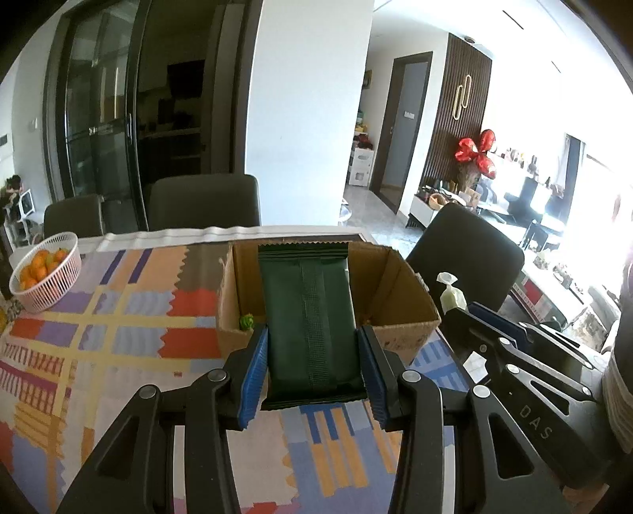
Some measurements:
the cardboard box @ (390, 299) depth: 34.8cm
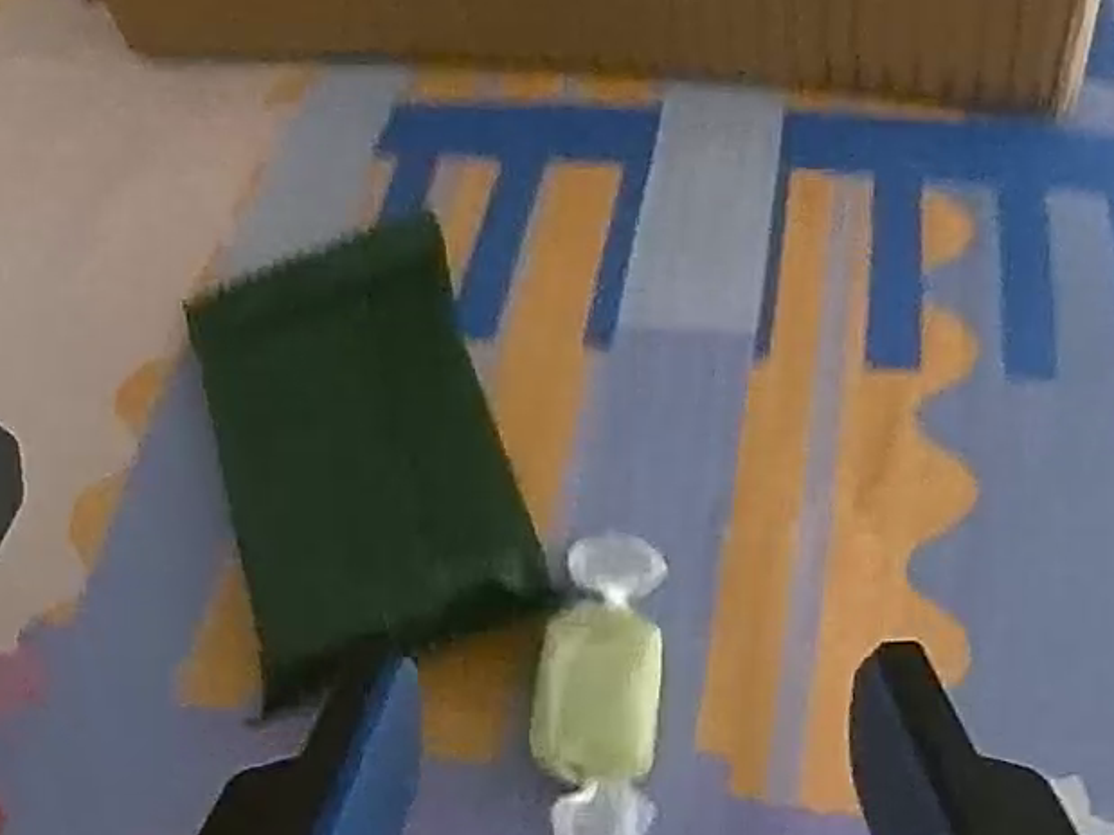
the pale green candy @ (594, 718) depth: 14.6cm
